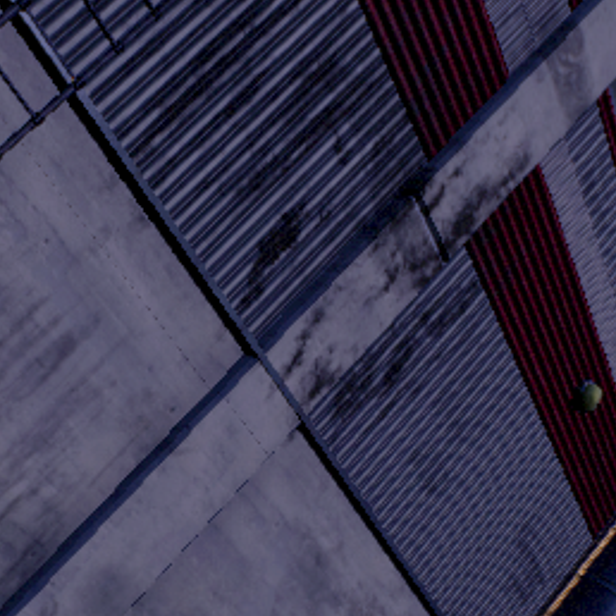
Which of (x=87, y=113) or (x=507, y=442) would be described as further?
(x=507, y=442)

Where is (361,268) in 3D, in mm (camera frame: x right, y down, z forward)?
(521, -349, 8367)

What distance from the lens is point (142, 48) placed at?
22.4 feet

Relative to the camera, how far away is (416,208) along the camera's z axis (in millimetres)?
8754

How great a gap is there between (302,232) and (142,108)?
2.06m

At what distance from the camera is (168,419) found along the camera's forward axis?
289 inches

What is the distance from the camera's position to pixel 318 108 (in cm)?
805

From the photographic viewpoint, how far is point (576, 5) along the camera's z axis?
1021 centimetres

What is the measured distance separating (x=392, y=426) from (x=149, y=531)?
343cm

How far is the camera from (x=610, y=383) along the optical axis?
11957 millimetres

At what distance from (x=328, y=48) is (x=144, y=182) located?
2481 mm

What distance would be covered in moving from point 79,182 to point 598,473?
364 inches

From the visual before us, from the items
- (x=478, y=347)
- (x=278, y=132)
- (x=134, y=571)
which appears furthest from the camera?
(x=478, y=347)

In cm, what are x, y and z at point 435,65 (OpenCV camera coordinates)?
(127, -244, 894)

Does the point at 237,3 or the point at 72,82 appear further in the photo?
the point at 237,3

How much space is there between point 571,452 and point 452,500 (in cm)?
249

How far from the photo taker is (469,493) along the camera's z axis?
10.3 meters

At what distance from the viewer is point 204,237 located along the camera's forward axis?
739 centimetres

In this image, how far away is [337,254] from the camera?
842 cm

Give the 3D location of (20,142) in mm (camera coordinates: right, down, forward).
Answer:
(-2322, -1292, 6242)

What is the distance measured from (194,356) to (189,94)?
2.34 metres

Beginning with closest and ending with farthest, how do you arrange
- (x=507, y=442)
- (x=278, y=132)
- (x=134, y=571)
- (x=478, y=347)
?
(x=134, y=571), (x=278, y=132), (x=478, y=347), (x=507, y=442)

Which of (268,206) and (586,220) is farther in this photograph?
(586,220)
